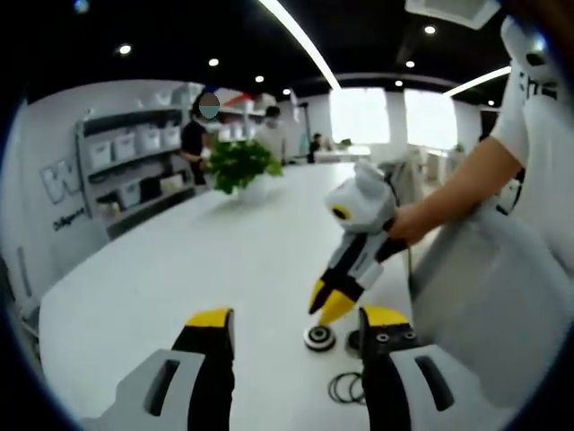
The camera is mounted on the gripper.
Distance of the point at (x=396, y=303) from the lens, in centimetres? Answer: 26 cm
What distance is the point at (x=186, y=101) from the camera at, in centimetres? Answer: 193 cm
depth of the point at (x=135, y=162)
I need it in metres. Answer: 1.71 m
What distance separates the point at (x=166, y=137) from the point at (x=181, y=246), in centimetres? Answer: 197 cm
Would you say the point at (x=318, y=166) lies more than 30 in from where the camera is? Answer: yes
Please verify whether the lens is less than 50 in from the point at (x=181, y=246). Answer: yes
